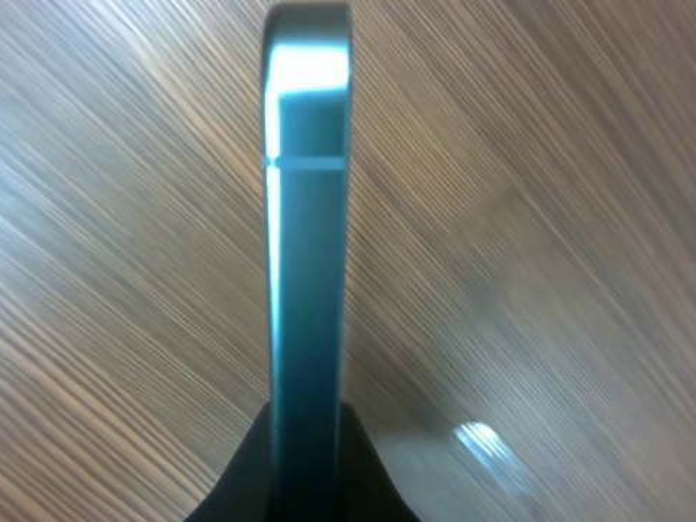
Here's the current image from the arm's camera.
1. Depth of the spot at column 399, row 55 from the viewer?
8.3 inches
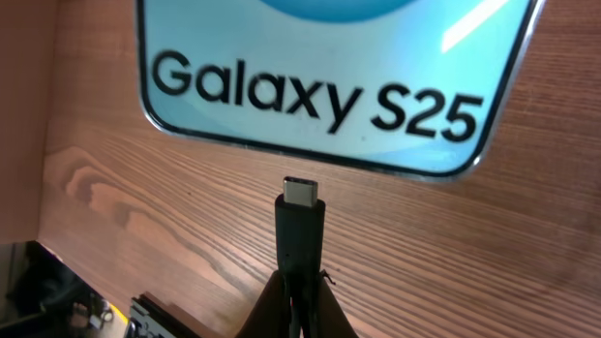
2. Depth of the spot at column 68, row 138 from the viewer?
23.9 inches
